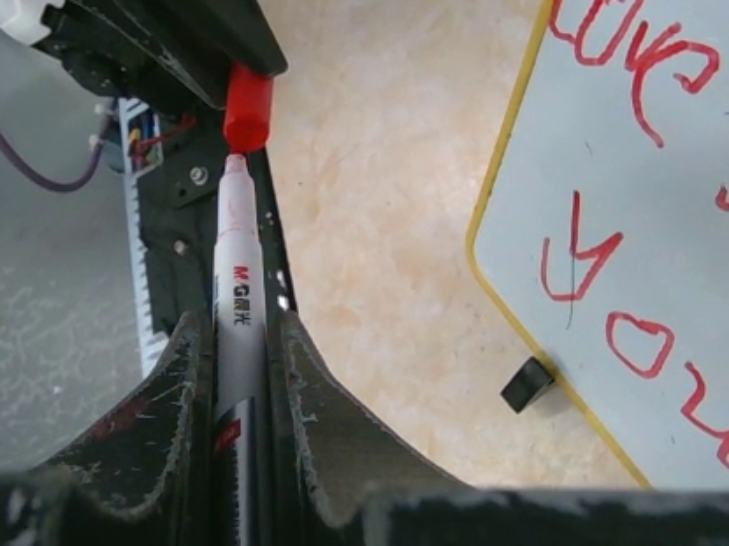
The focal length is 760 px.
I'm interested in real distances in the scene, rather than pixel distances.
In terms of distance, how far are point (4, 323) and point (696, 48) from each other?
1.871 ft

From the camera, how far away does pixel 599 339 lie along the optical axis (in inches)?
13.32

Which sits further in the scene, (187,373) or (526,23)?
(526,23)

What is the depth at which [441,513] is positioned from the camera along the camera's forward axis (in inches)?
1.33

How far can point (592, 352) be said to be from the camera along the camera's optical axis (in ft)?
1.128

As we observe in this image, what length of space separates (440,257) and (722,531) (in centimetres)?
41.5

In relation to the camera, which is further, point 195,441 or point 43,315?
point 43,315

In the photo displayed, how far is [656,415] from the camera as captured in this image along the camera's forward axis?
12.73 inches

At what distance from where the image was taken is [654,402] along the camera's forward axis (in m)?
0.322

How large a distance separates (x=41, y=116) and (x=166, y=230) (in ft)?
0.738

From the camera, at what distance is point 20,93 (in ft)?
2.295

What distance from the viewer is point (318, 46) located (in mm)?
529

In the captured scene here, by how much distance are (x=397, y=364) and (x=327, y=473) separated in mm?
371

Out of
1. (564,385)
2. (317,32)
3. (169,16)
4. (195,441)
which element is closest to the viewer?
(195,441)

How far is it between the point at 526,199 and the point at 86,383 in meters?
0.371

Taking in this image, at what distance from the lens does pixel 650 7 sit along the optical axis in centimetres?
25.3

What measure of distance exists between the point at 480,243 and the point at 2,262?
458 millimetres

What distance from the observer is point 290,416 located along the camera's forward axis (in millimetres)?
94

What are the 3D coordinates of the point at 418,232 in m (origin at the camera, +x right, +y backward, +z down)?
(0.031, -0.458, -0.024)

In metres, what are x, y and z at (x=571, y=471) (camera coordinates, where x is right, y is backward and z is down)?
(0.098, -0.388, 0.095)

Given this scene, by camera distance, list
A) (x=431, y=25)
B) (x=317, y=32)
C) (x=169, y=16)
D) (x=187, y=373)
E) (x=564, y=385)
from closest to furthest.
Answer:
(x=187, y=373) < (x=169, y=16) < (x=564, y=385) < (x=431, y=25) < (x=317, y=32)

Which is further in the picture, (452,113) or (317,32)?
(317,32)

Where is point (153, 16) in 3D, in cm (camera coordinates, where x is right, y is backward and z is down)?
(-4.9, -16.8, -5.9)
